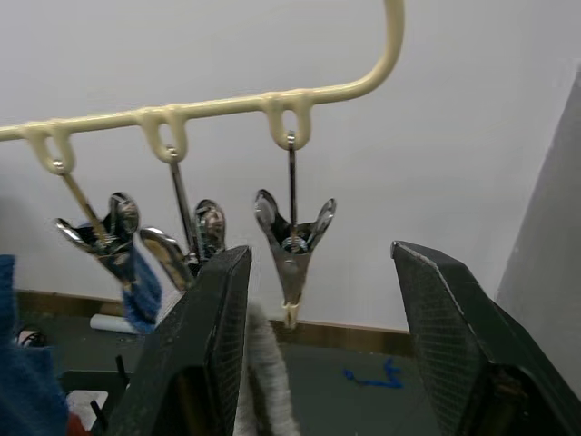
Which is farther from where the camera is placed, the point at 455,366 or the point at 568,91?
the point at 568,91

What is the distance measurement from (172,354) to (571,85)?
85.7 cm

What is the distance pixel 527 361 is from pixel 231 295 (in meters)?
0.057

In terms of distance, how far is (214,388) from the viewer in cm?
6.3

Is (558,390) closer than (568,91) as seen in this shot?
Yes

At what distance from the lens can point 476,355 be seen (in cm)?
6.2

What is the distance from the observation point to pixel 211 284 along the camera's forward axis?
77mm

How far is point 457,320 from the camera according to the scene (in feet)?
0.224

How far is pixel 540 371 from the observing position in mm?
59

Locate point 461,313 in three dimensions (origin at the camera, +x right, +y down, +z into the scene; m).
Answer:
(0.033, 0.019, 0.067)

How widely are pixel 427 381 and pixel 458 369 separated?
0.70 inches

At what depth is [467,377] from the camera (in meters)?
0.065

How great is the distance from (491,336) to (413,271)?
0.030m

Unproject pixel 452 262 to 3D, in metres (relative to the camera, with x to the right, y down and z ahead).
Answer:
(0.037, 0.010, 0.080)

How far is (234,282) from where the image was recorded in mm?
81

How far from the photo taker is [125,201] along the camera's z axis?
20.1 cm

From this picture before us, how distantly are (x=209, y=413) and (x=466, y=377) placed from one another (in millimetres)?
48

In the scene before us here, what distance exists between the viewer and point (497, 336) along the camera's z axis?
63 millimetres

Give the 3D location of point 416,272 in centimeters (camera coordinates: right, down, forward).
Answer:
(3.2, 1.4, 8.9)
